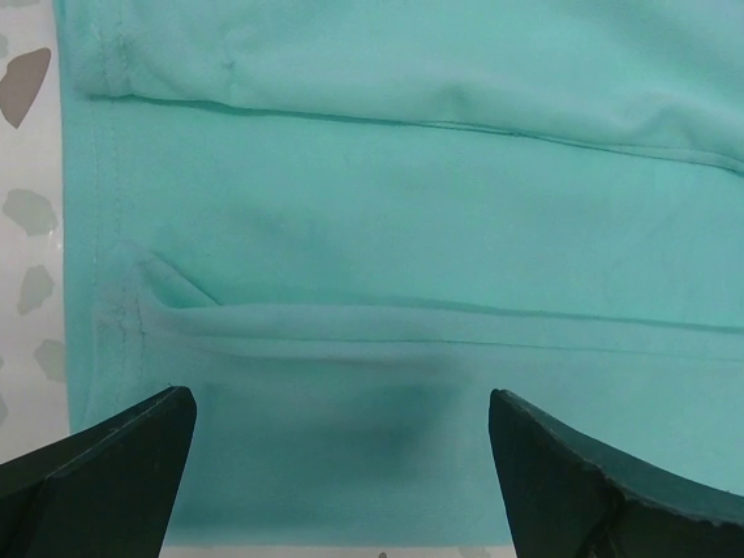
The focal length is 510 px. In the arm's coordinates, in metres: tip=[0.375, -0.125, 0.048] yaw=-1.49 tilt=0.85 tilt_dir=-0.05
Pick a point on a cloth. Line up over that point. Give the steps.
Cloth: at (309, 244)
Spot straight below the gripper: (329, 384)
Offset right in the picture ≈ -0.008 m
Offset up in the picture ≈ 0.051 m
Picture right, in the arm's axes = (cos(yaw), sin(yaw)) = (cos(-1.49), sin(-1.49)) = (0.081, -0.997)
Picture up, in the arm's axes = (-sin(yaw), cos(yaw)) = (0.997, 0.081)
Move = offset right × picture right + offset up × picture up = -0.008 × (0.081, -0.997) + 0.051 × (0.997, 0.081) = (0.050, 0.012) m
Goal = tip + move = (0.375, -0.125) + (0.050, 0.012) = (0.425, -0.113) m
Distance to move = √(0.050² + 0.012²) = 0.051 m
Lined up before moving (within 0.02 m)? 0.051 ≥ 0.02, so no
